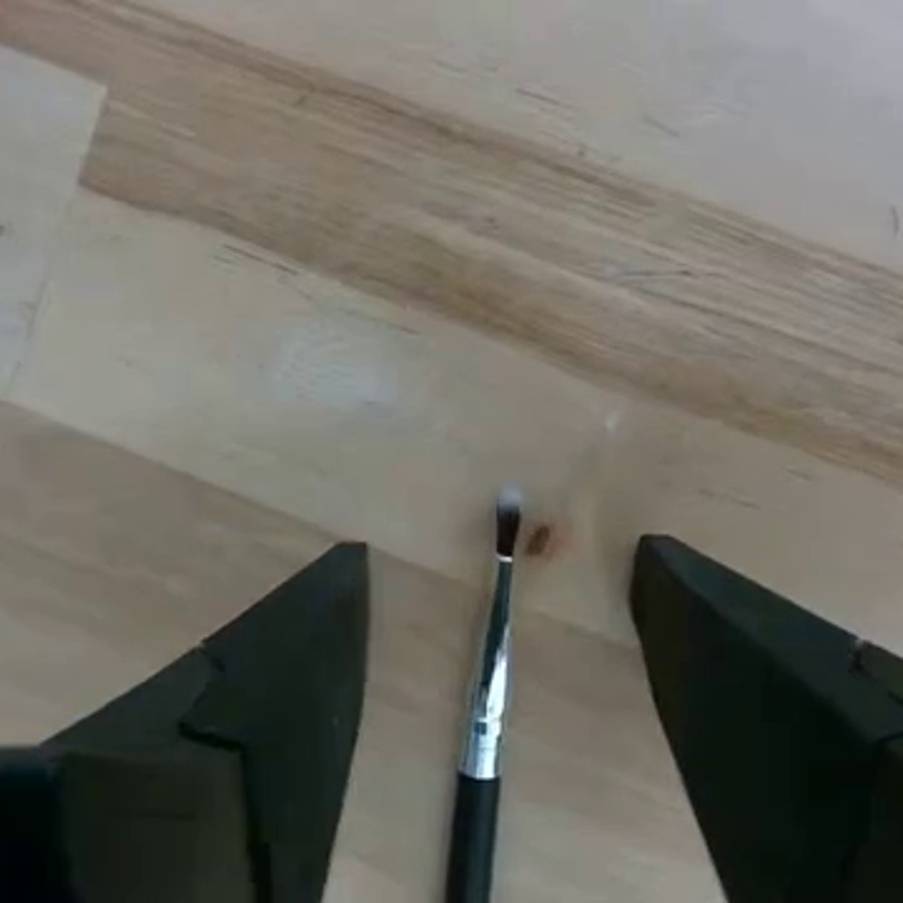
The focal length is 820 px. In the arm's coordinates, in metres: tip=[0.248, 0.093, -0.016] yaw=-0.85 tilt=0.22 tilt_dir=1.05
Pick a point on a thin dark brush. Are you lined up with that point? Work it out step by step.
Thin dark brush: pixel (487, 675)
Going straight down, the gripper lands at: (520, 574)
Offset right in the image ≈ -0.004 m
Offset up in the image ≈ -0.015 m
Image right, in the arm's axes = (cos(yaw), sin(yaw)) = (cos(-0.85), sin(-0.85)) = (0.660, -0.751)
Image up, in the arm's axes = (-sin(yaw), cos(yaw)) = (0.751, 0.660)
Move = offset right × image right + offset up × image up = -0.004 × (0.660, -0.751) + (-0.015) × (0.751, 0.660) = (-0.014, -0.007) m
Goal = tip + move = (0.248, 0.093) + (-0.014, -0.007) = (0.234, 0.086) m
Length of the move = √((-0.014)² + (-0.007)²) = 0.016 m
Lined up (within 0.02 m)? 0.016 < 0.02, so yes
